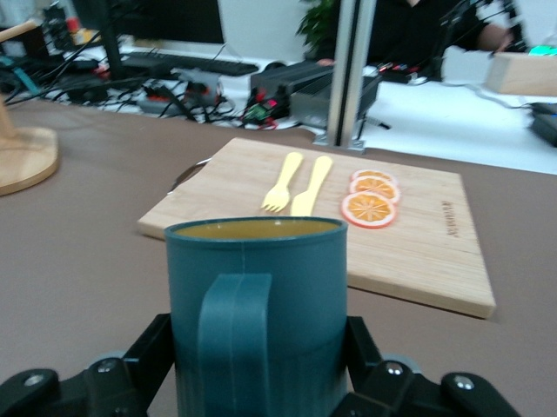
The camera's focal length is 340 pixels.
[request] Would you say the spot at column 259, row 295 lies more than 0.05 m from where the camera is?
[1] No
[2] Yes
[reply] [2] Yes
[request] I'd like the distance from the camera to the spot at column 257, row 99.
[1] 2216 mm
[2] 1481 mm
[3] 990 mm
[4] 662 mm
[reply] [4] 662 mm
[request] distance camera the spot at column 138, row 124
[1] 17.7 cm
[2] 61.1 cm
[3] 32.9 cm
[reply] [2] 61.1 cm
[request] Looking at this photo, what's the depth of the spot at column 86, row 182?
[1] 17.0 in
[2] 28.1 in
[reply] [1] 17.0 in
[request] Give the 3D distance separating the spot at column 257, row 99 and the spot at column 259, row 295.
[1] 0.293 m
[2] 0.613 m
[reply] [2] 0.613 m
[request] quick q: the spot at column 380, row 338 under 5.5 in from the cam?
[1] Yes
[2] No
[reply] [2] No
